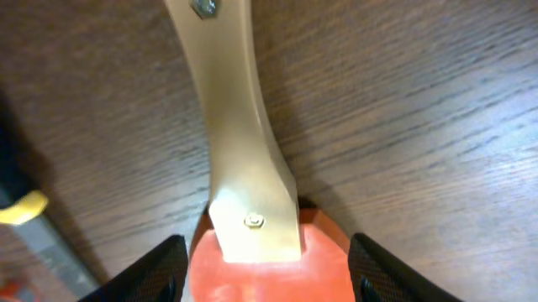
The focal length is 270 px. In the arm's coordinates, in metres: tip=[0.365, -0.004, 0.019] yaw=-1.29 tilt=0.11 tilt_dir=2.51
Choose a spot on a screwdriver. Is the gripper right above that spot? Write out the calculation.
Screwdriver: at (23, 200)
Going straight down, the gripper lands at: (270, 220)
Offset right in the image ≈ -0.107 m
Offset up in the image ≈ -0.002 m
Image right, in the arm's axes = (cos(yaw), sin(yaw)) = (cos(-1.29), sin(-1.29)) = (0.277, -0.961)
Image up, in the arm's axes = (-sin(yaw), cos(yaw)) = (0.961, 0.277)
Move = offset right × image right + offset up × image up = -0.107 × (0.277, -0.961) + (-0.002) × (0.961, 0.277) = (-0.032, 0.102) m
Goal = tip + move = (0.365, -0.004) + (-0.032, 0.102) = (0.333, 0.098) m
Length of the move = √((-0.032)² + 0.102²) = 0.107 m
Lined up (within 0.02 m)? 0.107 ≥ 0.02, so no
